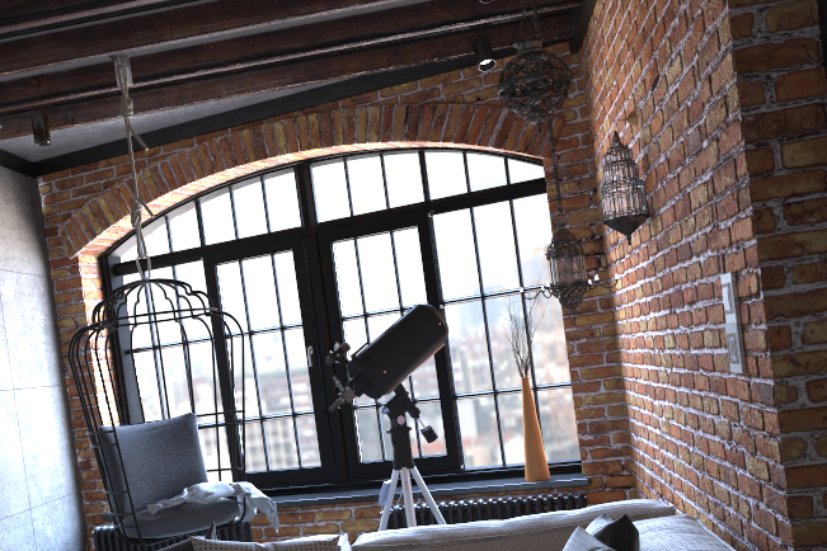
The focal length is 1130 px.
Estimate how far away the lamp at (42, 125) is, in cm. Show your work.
Endpoints: (38, 110), (43, 146)
Real size ≈ 18.4 cm
Size in the image = √((43 - 38)² + (146 - 110)²) = 36 px
Distance = focal length · real size / size in the image = 1130 · 18.4 / 36 = 577.6 cm
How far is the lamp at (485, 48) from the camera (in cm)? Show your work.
Endpoints: (480, 27), (493, 69)
Real size ≈ 20.5 cm
Size in the image = √((493 - 480)² + (69 - 27)²) = 44 px
Distance = focal length · real size / size in the image = 1130 · 20.5 / 44 = 526.5 cm
